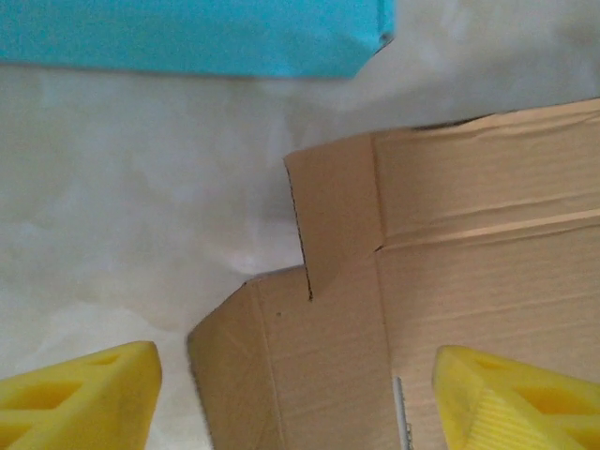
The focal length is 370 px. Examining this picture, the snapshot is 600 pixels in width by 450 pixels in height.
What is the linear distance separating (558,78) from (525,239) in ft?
0.29

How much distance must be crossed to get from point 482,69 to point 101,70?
15.8 centimetres

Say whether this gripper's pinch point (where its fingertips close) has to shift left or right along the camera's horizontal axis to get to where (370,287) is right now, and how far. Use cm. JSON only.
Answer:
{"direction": "right", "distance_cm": 2.9}

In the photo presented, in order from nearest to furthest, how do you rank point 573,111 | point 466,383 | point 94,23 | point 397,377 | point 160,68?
point 466,383
point 94,23
point 160,68
point 397,377
point 573,111

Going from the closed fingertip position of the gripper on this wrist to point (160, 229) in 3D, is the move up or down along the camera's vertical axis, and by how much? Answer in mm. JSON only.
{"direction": "up", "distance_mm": 34}

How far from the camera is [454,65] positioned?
0.532 feet

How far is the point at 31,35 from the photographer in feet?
0.33

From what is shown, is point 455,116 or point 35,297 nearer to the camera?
point 35,297

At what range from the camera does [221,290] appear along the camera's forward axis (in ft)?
0.45

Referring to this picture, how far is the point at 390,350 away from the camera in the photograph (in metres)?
0.15

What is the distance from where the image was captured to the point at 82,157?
0.397 feet

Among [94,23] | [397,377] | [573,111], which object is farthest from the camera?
[573,111]

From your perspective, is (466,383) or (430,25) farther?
(430,25)

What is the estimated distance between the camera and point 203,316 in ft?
0.44

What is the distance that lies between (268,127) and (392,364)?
105 mm

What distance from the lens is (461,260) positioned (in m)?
0.15

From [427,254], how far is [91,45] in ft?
0.45

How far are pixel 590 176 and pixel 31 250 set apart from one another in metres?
0.23

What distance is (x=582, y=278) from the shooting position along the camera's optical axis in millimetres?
166

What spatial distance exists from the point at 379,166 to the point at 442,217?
3.5cm

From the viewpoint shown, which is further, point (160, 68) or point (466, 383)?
point (160, 68)

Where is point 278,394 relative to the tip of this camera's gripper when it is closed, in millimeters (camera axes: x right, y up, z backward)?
(-6, -26, -39)

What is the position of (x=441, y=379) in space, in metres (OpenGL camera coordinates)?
(0.036, -0.037, -0.090)

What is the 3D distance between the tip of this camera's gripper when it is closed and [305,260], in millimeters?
49

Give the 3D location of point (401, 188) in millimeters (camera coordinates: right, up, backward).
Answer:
(43, 16, -146)

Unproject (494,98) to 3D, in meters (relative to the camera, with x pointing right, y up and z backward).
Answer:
(0.093, 0.060, -0.170)

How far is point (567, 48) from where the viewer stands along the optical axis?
0.596ft
